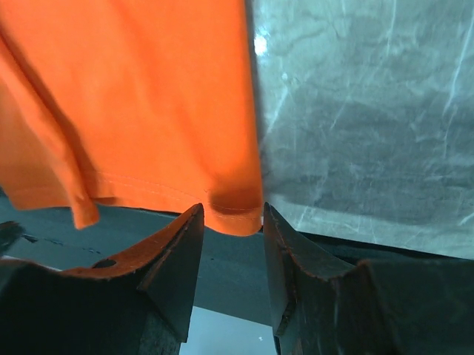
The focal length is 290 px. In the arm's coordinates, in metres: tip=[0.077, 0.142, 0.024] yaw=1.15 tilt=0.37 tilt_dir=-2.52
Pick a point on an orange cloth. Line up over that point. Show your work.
Orange cloth: at (127, 99)
Spot straight below the gripper: (238, 199)
Error right in the picture ≈ -0.061 m
Error up in the picture ≈ 0.046 m
Picture right, in the arm's axes = (cos(yaw), sin(yaw)) = (cos(1.15), sin(1.15)) = (0.408, 0.913)
Picture up, in the arm's axes = (-sin(yaw), cos(yaw)) = (-0.913, 0.408)
Move = error right × picture right + error up × picture up = -0.061 × (0.408, 0.913) + 0.046 × (-0.913, 0.408) = (-0.067, -0.037) m
New position = tip + move = (0.077, 0.142) + (-0.067, -0.037) = (0.010, 0.105) m
Distance to move = √((-0.067)² + (-0.037)²) = 0.077 m
Lined up before moving (within 0.02 m)? 0.077 ≥ 0.02, so no
